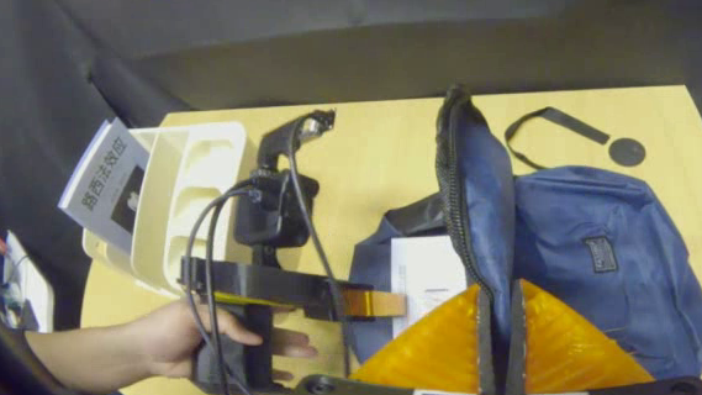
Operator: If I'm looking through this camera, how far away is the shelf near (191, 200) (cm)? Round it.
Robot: It's roughly 52 centimeters from the lens.
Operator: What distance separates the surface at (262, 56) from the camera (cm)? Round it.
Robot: Estimated at 73 centimeters.
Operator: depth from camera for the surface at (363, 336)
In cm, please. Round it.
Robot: Roughly 47 centimeters.
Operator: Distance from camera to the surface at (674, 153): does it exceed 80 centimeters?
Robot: no
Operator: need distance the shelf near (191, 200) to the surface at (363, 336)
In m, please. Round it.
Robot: It's about 0.29 meters.
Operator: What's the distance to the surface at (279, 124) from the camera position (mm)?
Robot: Depth: 842 millimeters.
